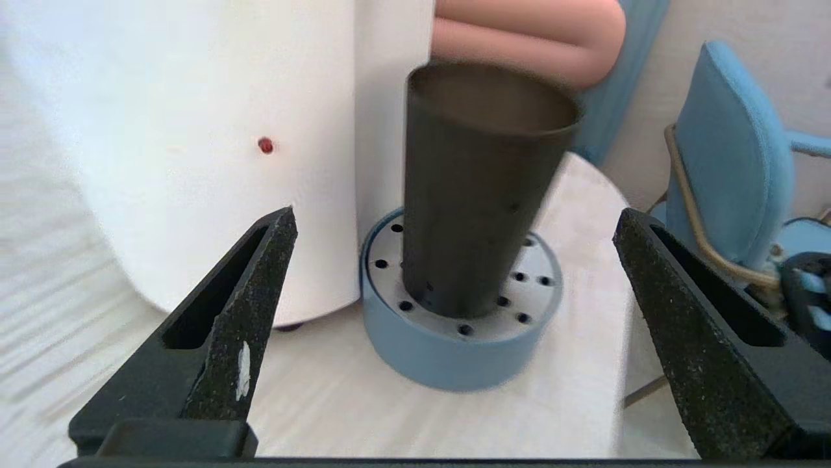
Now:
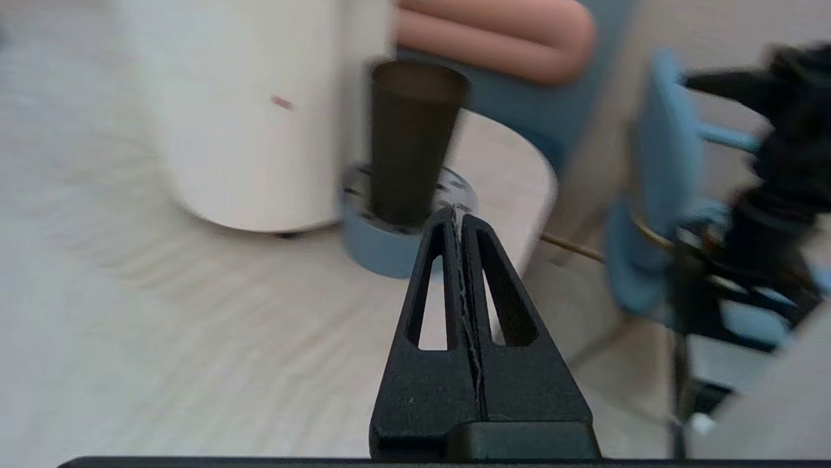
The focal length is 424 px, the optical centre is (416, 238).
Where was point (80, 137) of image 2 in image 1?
[12, 186]
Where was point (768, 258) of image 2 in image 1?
out of view
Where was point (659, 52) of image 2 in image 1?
[717, 46]
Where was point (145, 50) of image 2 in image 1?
[28, 65]
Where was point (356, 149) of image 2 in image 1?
[384, 198]
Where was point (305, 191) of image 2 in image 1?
[311, 271]
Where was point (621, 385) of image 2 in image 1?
[676, 424]
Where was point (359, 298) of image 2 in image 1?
[401, 433]
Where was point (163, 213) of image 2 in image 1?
[113, 296]
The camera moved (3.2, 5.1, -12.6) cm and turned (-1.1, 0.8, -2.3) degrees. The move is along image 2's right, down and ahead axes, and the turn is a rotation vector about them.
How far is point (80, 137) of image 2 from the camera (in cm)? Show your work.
In image 1: (12, 186)
Lens distortion: small
With the camera's turn undone = (12, 186) rotated by (1.1, -0.8, 2.3) degrees = (2, 160)
Disparity in x = 2 - 80 = -78 px
Pixels from centre = 2 - 416 = -414 px
Depth = (focal length * move right - pixels from centre * move ahead) / disparity = (424 * 3.2 - (-414) * (-12.6)) / (-78) = (1356.8 - 5216.4) / (-78) = -3859.6 / (-78) = 49.5 cm
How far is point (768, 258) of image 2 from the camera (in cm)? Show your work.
In image 1: out of view, so can't triangulate
Estimated depth ~ 45.1 cm
